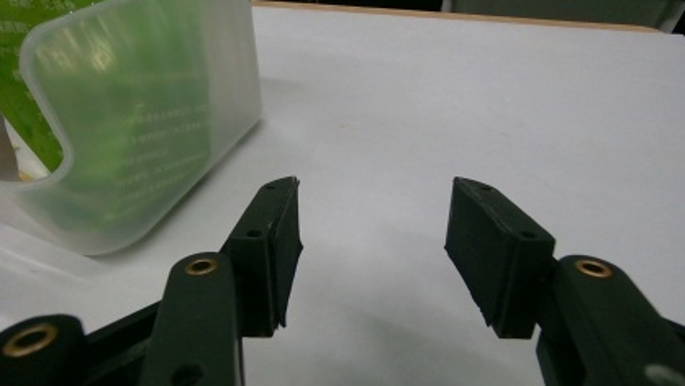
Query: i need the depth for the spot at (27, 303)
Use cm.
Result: 13.8 cm
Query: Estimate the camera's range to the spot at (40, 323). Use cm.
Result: 5.8 cm
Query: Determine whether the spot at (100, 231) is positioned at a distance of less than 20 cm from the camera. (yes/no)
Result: yes
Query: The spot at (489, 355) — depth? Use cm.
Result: 11.6 cm
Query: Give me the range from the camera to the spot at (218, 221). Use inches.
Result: 6.5 in
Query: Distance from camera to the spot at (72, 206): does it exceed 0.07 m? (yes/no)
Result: yes
